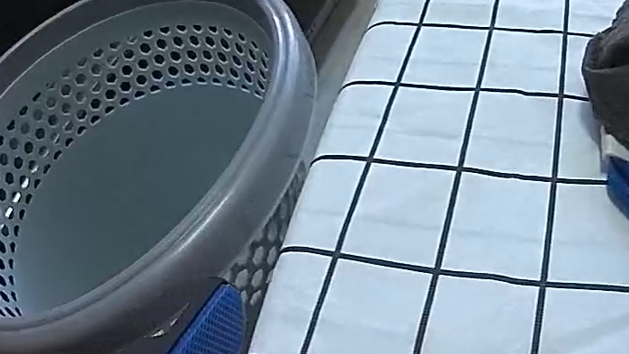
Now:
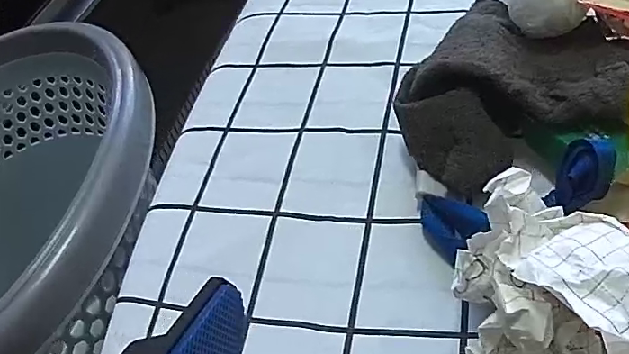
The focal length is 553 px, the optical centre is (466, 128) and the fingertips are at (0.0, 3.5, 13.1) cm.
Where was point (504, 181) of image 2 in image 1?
out of view
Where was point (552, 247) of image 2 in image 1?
out of view
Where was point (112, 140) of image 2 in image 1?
[282, 87]
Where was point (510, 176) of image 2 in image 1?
out of view
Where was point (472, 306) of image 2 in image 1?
out of view
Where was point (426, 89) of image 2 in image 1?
[617, 58]
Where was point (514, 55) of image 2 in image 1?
out of view
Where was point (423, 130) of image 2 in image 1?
[614, 95]
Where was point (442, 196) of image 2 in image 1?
[628, 160]
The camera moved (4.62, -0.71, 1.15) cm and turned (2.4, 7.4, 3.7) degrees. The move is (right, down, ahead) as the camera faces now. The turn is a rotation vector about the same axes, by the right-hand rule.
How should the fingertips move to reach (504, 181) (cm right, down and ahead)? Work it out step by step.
In image 1: out of view, so can't triangulate
Estimated depth ≈ 16.7 cm
Right of the camera = (x - centre x) * depth / focal length = (504 - 466) * 16.7 / 553 = 1.1 cm
Down from the camera = (y - centre y) * depth / focal length = (181 - 128) * 16.7 / 553 = 1.6 cm
From the fingertips = (right, down, depth) - fingertips = (1.1, 1.6, 16.7) - (0.0, 3.5, 13.1) = (1.1, -1.9, 3.6) cm
Would closing now pinch that exact spot? no
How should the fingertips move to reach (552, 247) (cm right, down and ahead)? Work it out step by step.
In image 1: out of view, so can't triangulate
Estimated depth ≈ 14.4 cm
Right of the camera = (x - centre x) * depth / focal length = (552 - 466) * 14.4 / 553 = 2.2 cm
Down from the camera = (y - centre y) * depth / focal length = (247 - 128) * 14.4 / 553 = 3.1 cm
From the fingertips = (right, down, depth) - fingertips = (2.2, 3.1, 14.4) - (0.0, 3.5, 13.1) = (2.2, -0.4, 1.3) cm
Would closing now pinch that exact spot? maybe
